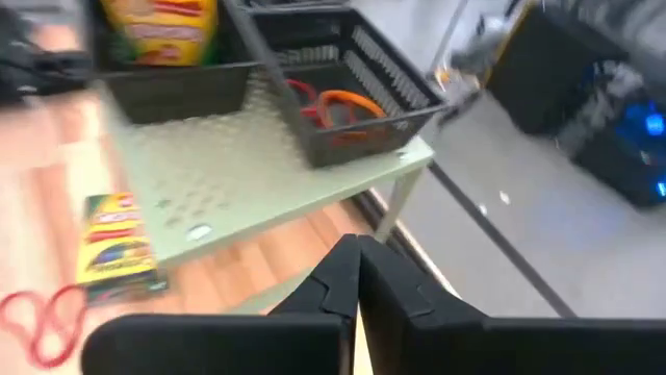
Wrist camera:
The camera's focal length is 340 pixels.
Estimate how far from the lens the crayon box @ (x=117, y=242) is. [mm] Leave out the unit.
321

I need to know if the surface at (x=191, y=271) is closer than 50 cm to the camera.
yep

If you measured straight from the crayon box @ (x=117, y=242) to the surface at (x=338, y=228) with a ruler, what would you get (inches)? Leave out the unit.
9.1

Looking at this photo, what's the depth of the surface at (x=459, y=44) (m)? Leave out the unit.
2.738

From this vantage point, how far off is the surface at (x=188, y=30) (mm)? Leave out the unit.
275

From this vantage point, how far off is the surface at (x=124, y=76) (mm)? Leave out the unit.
207

